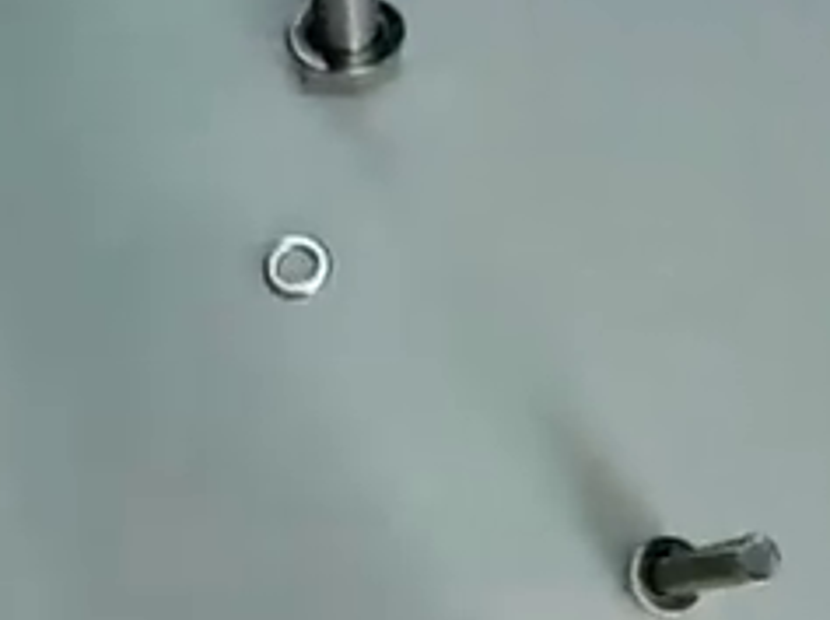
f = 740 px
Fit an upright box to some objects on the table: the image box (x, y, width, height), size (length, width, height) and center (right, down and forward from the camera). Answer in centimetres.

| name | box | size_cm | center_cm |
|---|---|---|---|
| silver metal bolt | [627, 532, 154, 84] | [1.9, 1.1, 6.1] | [6.1, 5.7, 14.5] |

